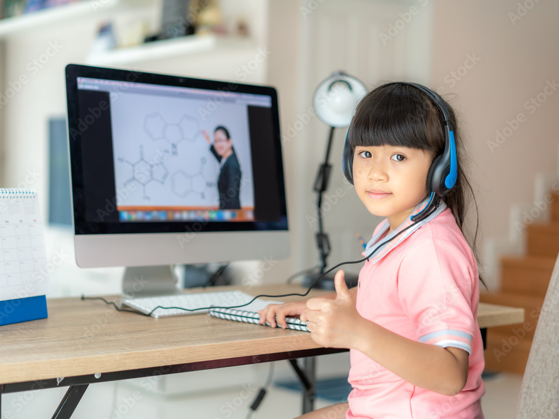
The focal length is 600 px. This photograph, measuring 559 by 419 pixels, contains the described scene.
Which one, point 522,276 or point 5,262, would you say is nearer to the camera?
point 5,262

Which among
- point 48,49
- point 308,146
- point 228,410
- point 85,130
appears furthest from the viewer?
point 48,49

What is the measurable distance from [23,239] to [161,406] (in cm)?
163

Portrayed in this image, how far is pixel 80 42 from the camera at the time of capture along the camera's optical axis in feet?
14.1

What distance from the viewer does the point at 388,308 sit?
0.96 metres

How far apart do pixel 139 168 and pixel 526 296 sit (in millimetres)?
2971

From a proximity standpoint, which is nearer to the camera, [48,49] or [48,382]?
[48,382]

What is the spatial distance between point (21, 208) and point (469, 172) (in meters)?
0.88

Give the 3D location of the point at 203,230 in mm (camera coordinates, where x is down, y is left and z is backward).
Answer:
(50, 177, -1392)

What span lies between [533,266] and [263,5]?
2267 mm

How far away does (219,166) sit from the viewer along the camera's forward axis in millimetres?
1432

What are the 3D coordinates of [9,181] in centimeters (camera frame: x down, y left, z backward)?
(-24, 227, -500)

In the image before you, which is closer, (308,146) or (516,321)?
(516,321)

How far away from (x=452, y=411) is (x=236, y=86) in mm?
920

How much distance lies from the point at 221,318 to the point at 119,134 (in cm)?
47

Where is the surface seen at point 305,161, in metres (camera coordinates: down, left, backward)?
(-0.24, -0.13, -3.02)

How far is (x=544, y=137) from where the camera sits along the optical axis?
4218mm

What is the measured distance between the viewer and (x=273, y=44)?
2.90 meters

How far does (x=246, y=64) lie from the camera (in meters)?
2.97

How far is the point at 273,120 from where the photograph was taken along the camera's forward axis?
1.54 m

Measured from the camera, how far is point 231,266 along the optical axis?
305cm

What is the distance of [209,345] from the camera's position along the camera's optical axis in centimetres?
92

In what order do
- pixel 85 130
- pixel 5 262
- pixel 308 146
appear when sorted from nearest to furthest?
pixel 5 262
pixel 85 130
pixel 308 146
